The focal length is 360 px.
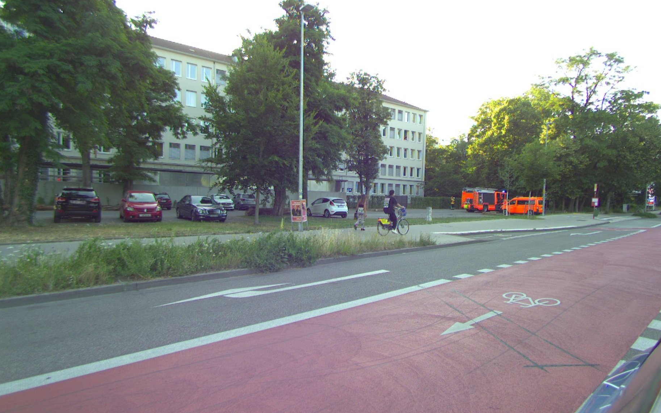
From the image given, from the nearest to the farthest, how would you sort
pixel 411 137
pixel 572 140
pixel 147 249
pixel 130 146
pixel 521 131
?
pixel 147 249 < pixel 130 146 < pixel 572 140 < pixel 521 131 < pixel 411 137

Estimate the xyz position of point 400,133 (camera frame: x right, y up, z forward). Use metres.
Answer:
(12.61, 12.74, 65.21)

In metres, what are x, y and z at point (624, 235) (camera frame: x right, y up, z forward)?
(13.94, -1.34, 17.31)

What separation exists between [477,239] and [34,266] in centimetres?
1380

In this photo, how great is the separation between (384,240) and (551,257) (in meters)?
4.69

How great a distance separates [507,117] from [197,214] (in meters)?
52.8

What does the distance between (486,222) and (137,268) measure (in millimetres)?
21128

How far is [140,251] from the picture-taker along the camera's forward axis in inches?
261

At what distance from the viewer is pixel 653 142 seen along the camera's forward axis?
144 feet

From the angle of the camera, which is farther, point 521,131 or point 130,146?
point 521,131

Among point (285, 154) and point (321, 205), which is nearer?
point (285, 154)

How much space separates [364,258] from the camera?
31.6 ft

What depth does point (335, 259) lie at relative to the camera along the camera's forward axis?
30.8 feet

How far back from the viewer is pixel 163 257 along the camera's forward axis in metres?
7.05

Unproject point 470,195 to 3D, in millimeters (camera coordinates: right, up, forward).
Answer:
(18600, 1480, 48120)

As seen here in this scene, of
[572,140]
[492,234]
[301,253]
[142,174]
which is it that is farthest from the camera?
[572,140]

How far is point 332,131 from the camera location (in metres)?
22.6

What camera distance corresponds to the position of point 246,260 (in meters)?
8.00

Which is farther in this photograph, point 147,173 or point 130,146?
point 147,173

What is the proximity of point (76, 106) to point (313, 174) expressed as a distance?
14126 mm

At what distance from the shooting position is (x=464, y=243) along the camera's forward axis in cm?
1375

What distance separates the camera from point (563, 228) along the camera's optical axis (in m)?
21.6

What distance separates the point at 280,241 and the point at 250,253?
75cm
